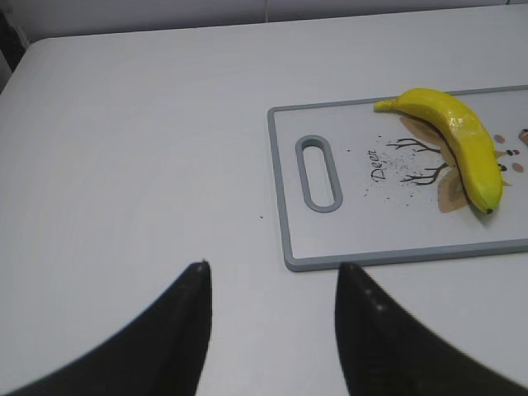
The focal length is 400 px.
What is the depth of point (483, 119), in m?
0.48
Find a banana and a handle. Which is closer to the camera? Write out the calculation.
Banana: at (466, 136), depth ≈ 42.6 cm
Handle: at (310, 140), depth ≈ 47.3 cm
Comparison: 42.6 < 47.3
Closer to the camera: banana
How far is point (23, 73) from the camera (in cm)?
59.8
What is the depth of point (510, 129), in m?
0.47
